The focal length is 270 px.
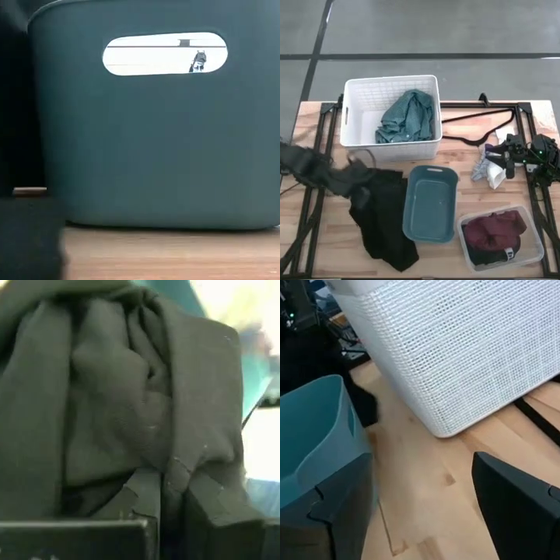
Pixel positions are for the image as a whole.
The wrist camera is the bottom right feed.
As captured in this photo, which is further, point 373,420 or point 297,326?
point 297,326

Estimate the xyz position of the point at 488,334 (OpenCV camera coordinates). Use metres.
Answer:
(0.072, -0.091, 0.296)

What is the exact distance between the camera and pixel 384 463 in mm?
367

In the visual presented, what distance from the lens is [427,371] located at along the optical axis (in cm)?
29.3

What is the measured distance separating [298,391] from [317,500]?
1.087 feet

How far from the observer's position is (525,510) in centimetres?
7.1

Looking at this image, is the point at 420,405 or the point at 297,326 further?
the point at 297,326

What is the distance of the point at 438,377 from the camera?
30.1 centimetres

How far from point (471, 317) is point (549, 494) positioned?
0.24 meters

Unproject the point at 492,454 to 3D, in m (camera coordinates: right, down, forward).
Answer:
(0.081, 0.038, 0.310)

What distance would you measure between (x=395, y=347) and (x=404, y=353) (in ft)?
0.04

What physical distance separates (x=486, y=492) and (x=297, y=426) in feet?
1.14

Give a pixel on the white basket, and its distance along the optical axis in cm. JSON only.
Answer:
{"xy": [489, 338], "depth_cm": 29.9}

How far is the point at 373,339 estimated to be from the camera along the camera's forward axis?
0.30m

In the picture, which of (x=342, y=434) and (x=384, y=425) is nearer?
(x=342, y=434)

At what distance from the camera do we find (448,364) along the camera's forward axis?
0.978 feet

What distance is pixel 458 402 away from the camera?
1.074 ft

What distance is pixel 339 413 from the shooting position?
0.25 meters
